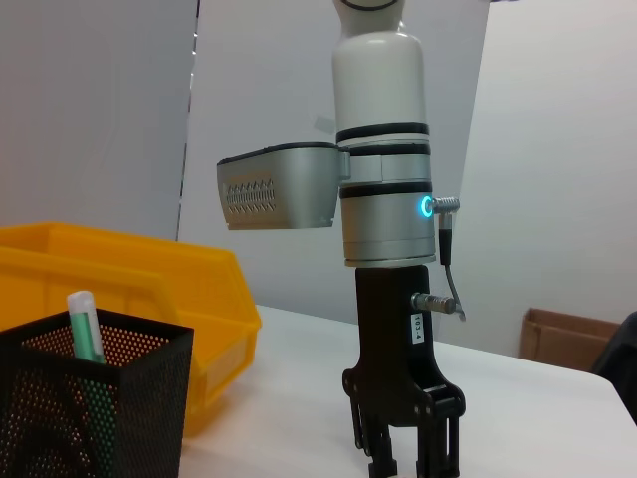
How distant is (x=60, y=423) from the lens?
27.9cm

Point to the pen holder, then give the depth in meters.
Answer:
[101, 398], 0.272 meters

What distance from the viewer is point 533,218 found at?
2779 millimetres

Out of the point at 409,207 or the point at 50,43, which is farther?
the point at 50,43

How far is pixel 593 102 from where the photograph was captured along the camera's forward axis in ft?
8.694

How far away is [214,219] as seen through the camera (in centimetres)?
90.3

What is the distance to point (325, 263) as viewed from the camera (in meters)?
0.894

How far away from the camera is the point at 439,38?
2.753 ft

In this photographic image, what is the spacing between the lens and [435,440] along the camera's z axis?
35.6 cm

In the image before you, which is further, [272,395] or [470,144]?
[470,144]

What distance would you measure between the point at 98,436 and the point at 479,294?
2739 mm

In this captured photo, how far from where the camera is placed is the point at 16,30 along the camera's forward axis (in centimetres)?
55.9

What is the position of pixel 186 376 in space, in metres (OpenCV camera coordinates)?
(-0.069, 0.075, 0.337)

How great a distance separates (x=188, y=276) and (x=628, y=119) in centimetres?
262.7

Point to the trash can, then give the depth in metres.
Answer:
[158, 289], 0.409 metres

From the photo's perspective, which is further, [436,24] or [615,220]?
[615,220]

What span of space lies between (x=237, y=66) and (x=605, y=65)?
7.436 ft

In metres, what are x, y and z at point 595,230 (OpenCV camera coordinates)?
(1.274, -0.053, 2.749)

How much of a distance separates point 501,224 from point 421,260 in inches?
101.41
